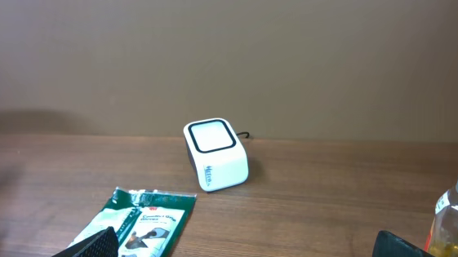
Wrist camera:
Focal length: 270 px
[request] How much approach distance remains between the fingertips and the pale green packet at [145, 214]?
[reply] roughly 9.2 in
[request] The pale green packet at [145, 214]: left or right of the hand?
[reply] left
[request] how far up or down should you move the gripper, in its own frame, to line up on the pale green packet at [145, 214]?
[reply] 7.0 in down
